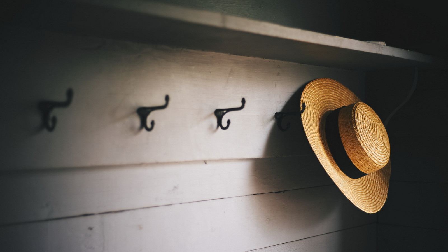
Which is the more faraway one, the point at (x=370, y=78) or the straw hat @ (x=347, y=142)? The point at (x=370, y=78)
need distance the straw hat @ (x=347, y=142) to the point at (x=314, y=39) 25.5 centimeters
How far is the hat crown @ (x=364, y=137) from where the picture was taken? 83.8 centimeters
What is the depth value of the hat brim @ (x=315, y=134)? 85.5 centimeters
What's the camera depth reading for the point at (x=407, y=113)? 104.4 centimeters
